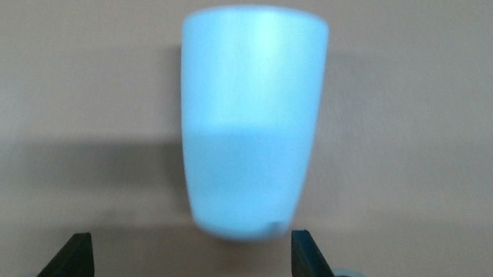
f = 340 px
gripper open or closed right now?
open

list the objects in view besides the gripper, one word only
cup

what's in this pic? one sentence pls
A light blue cup on a plain greyish surface, with dark gripper fingertips at the bottom edge.

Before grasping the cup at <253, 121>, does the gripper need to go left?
No.

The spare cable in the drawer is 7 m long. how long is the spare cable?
The spare cable is 7 m long.

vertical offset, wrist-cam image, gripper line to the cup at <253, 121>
Up 6.0 cm.

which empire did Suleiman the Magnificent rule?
the Ottoman Empire

